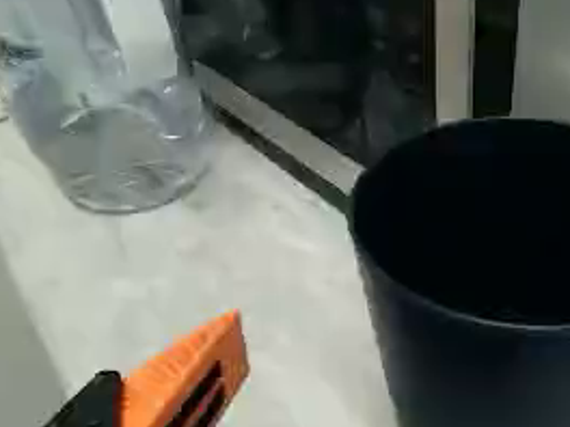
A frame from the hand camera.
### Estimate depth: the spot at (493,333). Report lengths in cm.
approximately 9.4 cm

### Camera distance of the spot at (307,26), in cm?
approximately 32.2 cm

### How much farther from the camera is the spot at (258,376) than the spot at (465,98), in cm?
approximately 8.7 cm

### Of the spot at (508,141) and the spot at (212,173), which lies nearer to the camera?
the spot at (508,141)

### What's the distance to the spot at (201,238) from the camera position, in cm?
approximately 41.6 cm

